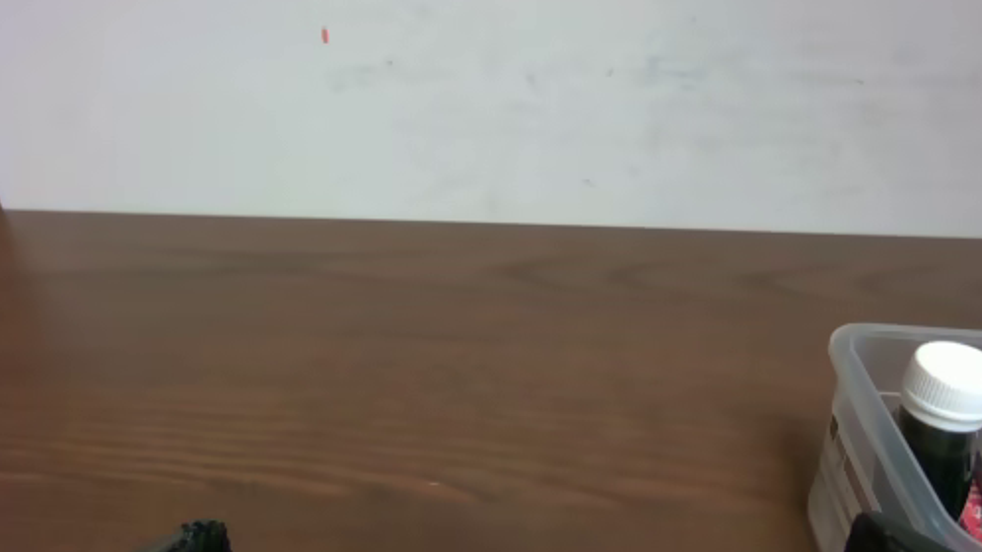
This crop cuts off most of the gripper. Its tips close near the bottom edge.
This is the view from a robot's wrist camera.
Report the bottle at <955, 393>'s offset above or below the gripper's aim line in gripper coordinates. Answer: down 0.046 metres
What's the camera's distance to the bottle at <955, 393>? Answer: 0.218 metres
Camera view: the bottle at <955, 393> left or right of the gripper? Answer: right
